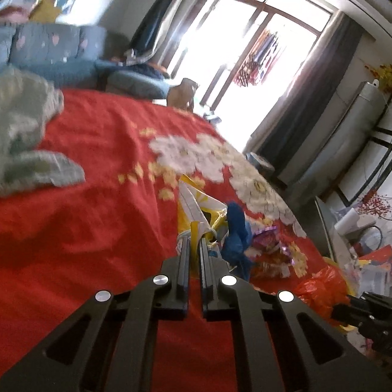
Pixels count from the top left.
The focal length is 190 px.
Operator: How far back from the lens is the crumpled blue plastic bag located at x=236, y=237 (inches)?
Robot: 5.2 inches
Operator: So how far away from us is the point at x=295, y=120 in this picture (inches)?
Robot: 66.7 inches
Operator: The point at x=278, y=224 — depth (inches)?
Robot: 13.4 inches
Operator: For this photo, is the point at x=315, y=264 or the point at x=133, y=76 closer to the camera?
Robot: the point at x=315, y=264
